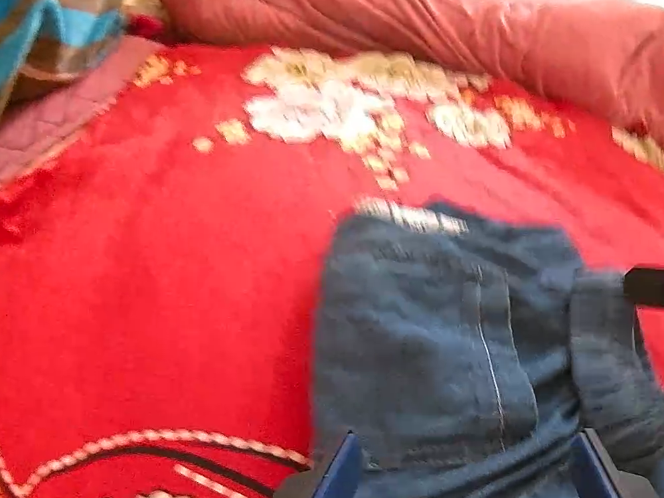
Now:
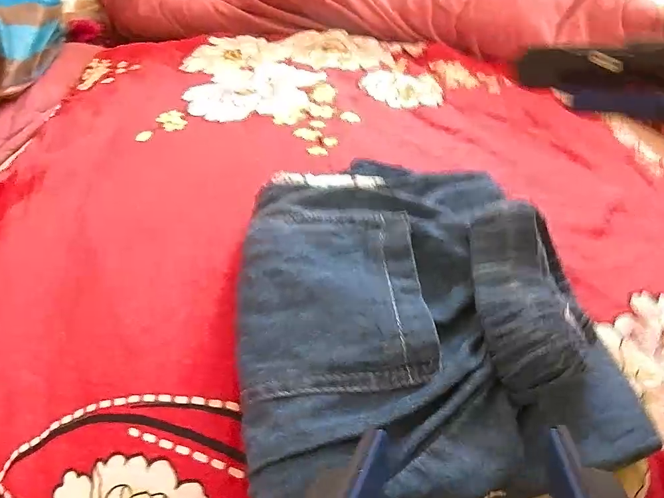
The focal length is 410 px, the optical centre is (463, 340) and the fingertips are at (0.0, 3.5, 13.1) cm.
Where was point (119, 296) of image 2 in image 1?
[171, 316]
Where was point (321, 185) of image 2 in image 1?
[412, 222]
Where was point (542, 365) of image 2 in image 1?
[638, 441]
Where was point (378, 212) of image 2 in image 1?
[475, 262]
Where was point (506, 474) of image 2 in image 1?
out of view
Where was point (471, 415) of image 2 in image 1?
[556, 478]
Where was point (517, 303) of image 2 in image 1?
[615, 378]
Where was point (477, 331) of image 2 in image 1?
[571, 400]
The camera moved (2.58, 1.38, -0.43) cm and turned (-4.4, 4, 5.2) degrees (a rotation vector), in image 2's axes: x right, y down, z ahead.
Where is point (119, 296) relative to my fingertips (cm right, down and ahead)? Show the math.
In image 1: (171, 316)
Lens distortion: too large to triangulate
Depth ≈ 16.9 cm
Right of the camera ≈ -19.4 cm
Down from the camera ≈ -2.5 cm
Offset = (right, down, depth) − fingertips = (-19.4, -2.5, 16.9) − (0.0, 3.5, 13.1) = (-19.4, -6.0, 3.8) cm
Would closing now pinch that exact spot? no
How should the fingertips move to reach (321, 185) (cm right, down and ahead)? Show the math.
In image 1: (412, 222)
Lens distortion: too large to triangulate
Depth ≈ 21.0 cm
Right of the camera ≈ -8.1 cm
Down from the camera ≈ -8.8 cm
Offset = (right, down, depth) − fingertips = (-8.1, -8.8, 21.0) − (0.0, 3.5, 13.1) = (-8.1, -12.3, 7.9) cm
Would closing now pinch that exact spot? no
